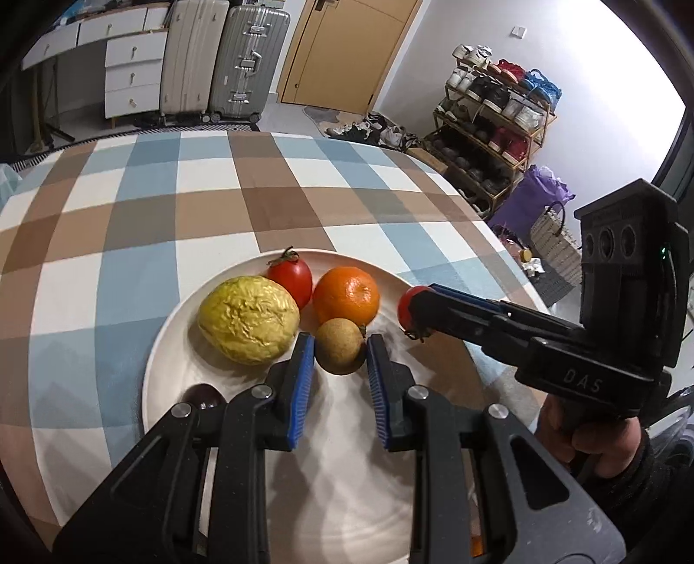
Given the spot at <525, 350> and the spot at <448, 336>, return the one closer to the camera. Reply in plain English.
Answer:
That would be the spot at <525, 350>.
From the camera, how far is the spot at <544, 152>? Reply in plain English.
Answer:
Around 132.1cm.
Please tell me the depth of the spot at <221, 80> as seen from the camera. Reply in plain English.
Answer:
Depth: 118.4cm.
Length of the straight line joining the spot at <375, 275> and the spot at <221, 80>? Reply in plain English.
Answer:
roughly 167.7cm
Which is more close to camera, the spot at <395, 92> or the spot at <473, 67>? Reply in plain English.
Answer:
Pretty sure it's the spot at <473, 67>.
What is the true 3D distance from the spot at <473, 67> to the spot at <395, 92>? Reply in plain English.
Answer:
It comes to 130.3cm.
Looking at this photo, what's the depth of the spot at <375, 275>? Reply in plain English.
Answer:
I'd estimate 22.0cm.
